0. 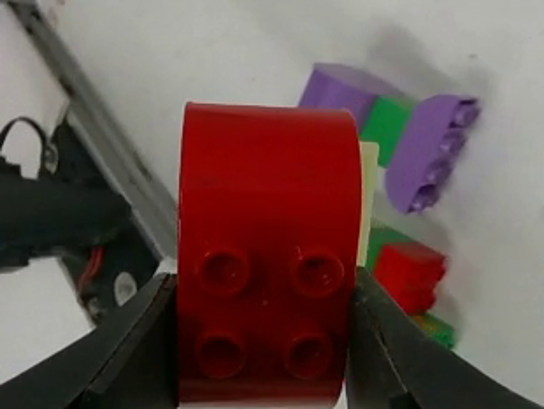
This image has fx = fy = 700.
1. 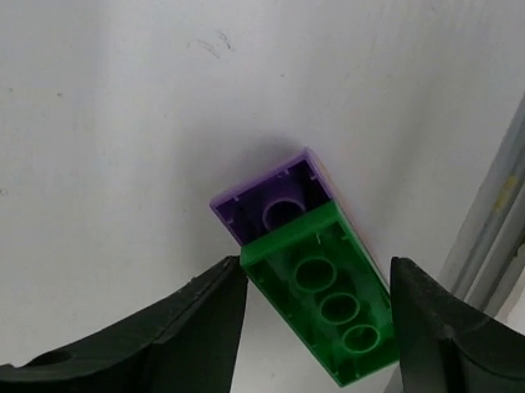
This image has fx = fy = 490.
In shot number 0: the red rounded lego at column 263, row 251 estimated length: 6 centimetres.
